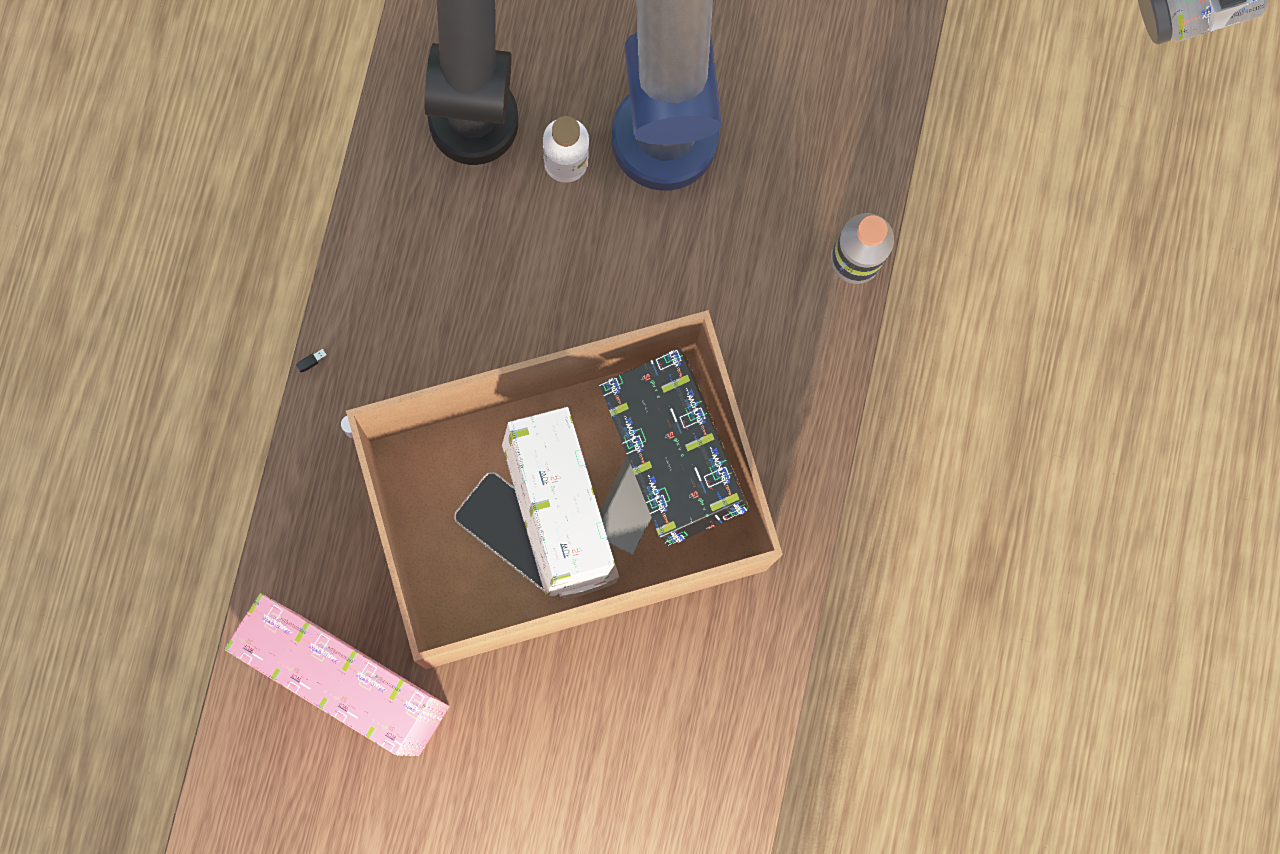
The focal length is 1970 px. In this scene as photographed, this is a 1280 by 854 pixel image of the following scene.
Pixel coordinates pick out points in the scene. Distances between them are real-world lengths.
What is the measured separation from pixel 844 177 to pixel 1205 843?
1.31 m

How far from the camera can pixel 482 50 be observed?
78.02 inches

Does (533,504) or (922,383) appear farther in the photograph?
(922,383)

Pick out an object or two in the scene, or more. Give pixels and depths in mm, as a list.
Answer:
- bottle [862,248]: 2089 mm

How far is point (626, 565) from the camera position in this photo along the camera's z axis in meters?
2.12

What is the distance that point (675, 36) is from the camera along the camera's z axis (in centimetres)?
179.5

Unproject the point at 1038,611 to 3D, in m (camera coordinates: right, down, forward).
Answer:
(0.604, 0.280, 2.981)

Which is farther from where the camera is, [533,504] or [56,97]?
[56,97]

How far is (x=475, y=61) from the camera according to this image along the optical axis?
1993 mm

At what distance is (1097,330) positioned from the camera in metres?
3.06

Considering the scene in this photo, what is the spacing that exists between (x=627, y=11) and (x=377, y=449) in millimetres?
574

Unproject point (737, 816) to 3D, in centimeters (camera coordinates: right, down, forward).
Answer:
(10.3, 41.3, 208.7)

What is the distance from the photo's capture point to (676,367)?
6.539 feet

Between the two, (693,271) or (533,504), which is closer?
(533,504)

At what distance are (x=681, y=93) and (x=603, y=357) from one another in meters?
0.29

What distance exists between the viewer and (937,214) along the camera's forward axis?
308.0 cm

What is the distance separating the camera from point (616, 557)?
2125 millimetres
